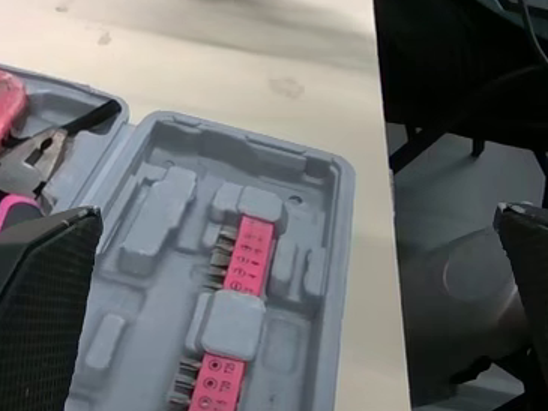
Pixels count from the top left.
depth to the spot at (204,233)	11 inches
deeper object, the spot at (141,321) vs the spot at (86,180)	the spot at (86,180)
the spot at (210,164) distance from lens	12 inches
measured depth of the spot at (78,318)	4 inches
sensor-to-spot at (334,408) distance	9 inches
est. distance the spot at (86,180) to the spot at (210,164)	3 inches
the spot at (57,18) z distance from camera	16 inches
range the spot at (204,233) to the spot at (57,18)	9 inches
